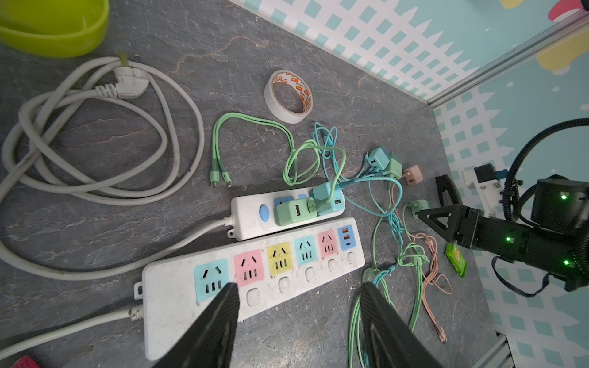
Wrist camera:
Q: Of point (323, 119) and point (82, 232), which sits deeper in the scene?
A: Point (323, 119)
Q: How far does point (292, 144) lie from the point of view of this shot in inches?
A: About 14.0 inches
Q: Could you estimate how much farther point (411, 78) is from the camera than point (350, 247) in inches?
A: About 13.5 inches
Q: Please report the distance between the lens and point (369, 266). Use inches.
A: About 15.2 inches
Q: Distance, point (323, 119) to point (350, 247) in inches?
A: About 9.4 inches
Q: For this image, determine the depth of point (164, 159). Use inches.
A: About 10.0 inches
